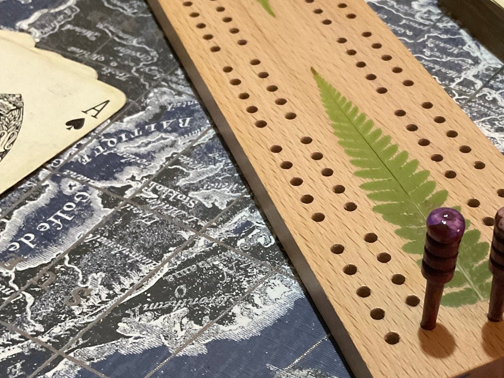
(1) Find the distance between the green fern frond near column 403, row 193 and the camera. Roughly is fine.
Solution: Roughly 15 inches.
